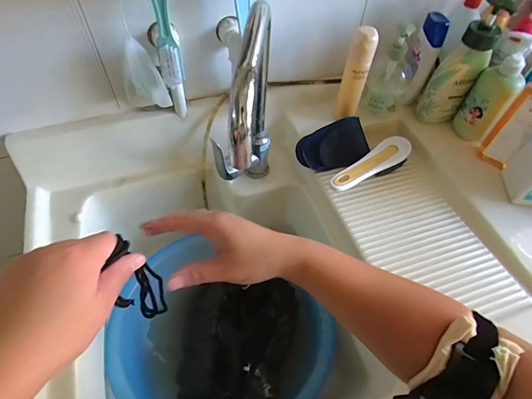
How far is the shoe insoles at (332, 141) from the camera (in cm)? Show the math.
Opposite edges: (297, 160), (363, 131)
True span ≈ 13.1 cm
Span in pixels = √((363 − 297)² + (160 − 131)²) = 72 px
Focal length ≈ 340 px
Distance from the camera = focal length × true span ÷ span in pixels = 340 × 13.1 ÷ 72 = 61.9 cm
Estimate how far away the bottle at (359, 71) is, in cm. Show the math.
Opposite edges: (369, 25), (342, 117)
True span ≈ 16.7 cm
Span in pixels = √((369 − 342)² + (117 − 25)²) = 96 px
Distance from the camera = focal length × true span ÷ span in pixels = 340 × 16.7 ÷ 96 = 59.1 cm
